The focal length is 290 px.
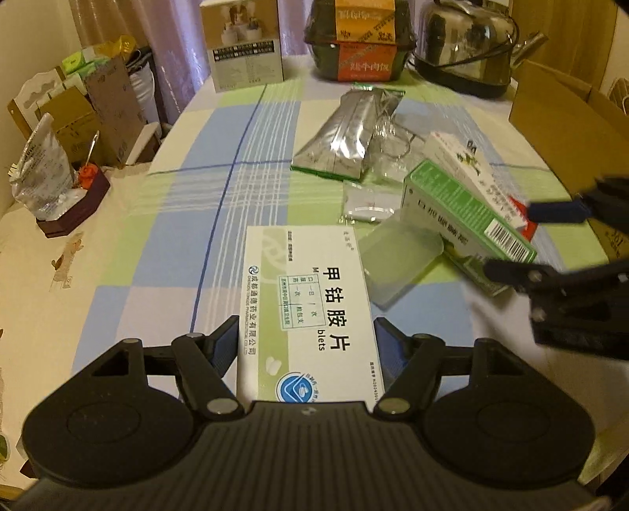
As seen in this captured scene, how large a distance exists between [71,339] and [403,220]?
2.290ft

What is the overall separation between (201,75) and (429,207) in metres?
1.583

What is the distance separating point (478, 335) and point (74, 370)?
347 mm

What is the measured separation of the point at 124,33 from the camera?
101.3cm

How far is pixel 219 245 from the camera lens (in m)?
0.265

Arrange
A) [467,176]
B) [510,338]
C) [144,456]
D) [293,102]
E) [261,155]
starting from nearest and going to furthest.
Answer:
1. [144,456]
2. [510,338]
3. [467,176]
4. [261,155]
5. [293,102]

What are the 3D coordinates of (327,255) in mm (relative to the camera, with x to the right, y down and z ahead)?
(10, 2, 163)

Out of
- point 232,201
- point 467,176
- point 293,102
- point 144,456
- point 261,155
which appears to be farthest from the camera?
point 293,102

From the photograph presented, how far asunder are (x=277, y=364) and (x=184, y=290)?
144 millimetres

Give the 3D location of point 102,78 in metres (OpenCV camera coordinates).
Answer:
(-0.770, -0.647, 0.739)

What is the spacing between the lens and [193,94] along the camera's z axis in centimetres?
140.1

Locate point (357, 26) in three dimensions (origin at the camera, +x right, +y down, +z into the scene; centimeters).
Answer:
(8.1, -37.4, 37.7)

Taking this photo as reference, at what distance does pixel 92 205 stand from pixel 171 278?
741 millimetres

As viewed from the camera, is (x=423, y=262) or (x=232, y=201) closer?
(x=423, y=262)

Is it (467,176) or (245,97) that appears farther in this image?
(245,97)

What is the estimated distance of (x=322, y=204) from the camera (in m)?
0.290

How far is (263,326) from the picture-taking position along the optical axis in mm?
138

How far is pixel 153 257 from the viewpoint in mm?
259

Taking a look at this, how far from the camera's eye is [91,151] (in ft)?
2.536

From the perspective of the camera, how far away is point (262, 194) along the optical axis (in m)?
0.304

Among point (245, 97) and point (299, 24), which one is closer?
point (245, 97)

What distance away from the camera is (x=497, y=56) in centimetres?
37.6

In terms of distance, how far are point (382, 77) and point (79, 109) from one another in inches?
38.32
